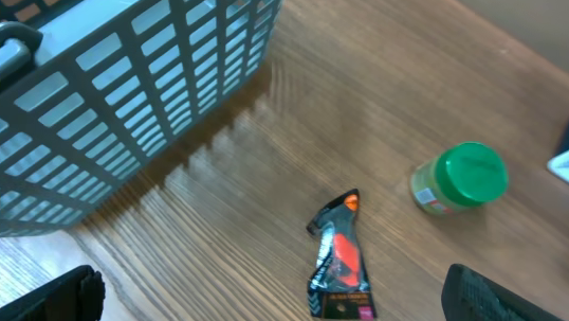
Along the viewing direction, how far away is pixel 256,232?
15.5 in
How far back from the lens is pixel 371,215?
16.5 in
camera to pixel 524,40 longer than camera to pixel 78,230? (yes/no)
Yes
